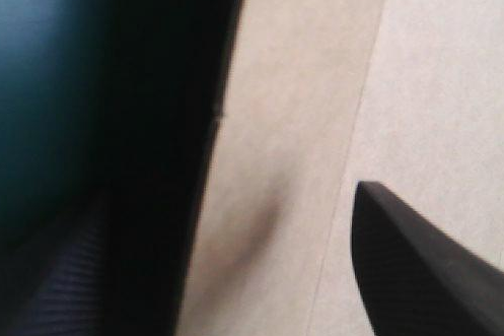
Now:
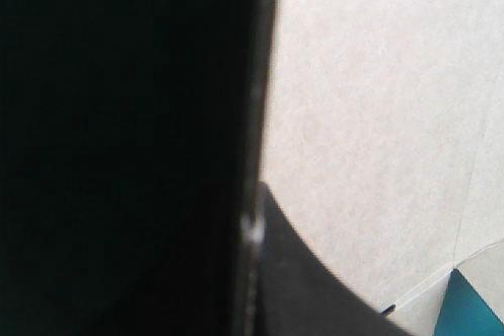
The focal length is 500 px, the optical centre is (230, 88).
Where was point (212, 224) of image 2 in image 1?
on the gripper
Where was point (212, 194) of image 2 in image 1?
on the gripper
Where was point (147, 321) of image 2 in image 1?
on the gripper
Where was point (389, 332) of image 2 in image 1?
on the gripper
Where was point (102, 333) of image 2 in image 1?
on the gripper
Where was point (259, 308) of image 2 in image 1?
on the gripper
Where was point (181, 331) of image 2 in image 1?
on the gripper
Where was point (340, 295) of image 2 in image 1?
on the gripper
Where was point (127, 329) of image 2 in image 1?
on the gripper
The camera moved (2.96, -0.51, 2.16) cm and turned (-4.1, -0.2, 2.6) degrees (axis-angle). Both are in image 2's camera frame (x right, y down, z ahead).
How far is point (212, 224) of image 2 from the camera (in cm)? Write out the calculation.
Match in image 1: it moves with the camera, so can't triangulate
Depth ≈ 9.6 cm
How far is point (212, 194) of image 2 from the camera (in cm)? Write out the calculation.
Match in image 1: it moves with the camera, so can't triangulate
Depth ≈ 11.2 cm
